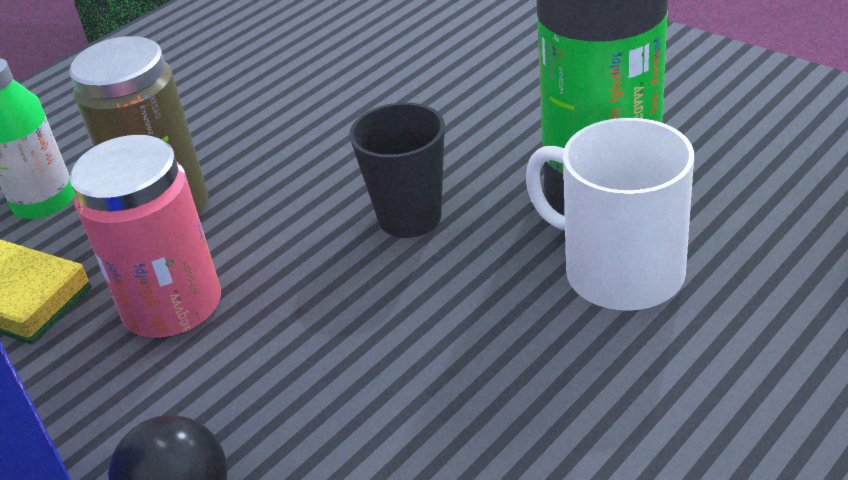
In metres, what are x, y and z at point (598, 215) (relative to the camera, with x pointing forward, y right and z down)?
(0.672, 0.111, -0.016)

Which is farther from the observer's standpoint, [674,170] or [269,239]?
[269,239]

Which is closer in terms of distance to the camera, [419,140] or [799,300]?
[799,300]

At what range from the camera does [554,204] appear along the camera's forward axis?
0.803m

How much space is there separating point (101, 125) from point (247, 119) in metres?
0.201

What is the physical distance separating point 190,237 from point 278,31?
42.0cm

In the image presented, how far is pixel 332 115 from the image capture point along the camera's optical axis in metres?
0.942

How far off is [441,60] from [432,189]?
10.07 inches

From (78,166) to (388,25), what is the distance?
0.448 meters

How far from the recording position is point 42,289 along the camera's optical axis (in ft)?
2.496

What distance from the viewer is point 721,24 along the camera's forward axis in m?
2.392

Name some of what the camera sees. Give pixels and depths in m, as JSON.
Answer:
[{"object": "jar", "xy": [146, 235], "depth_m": 0.681}]

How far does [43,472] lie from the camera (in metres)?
0.583

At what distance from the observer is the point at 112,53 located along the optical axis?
776 millimetres

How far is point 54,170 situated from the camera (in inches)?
33.81

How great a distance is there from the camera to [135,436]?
0.591 meters

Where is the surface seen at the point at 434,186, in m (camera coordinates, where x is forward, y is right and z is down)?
(0.776, 0.008, -0.039)

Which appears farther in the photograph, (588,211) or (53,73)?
(53,73)
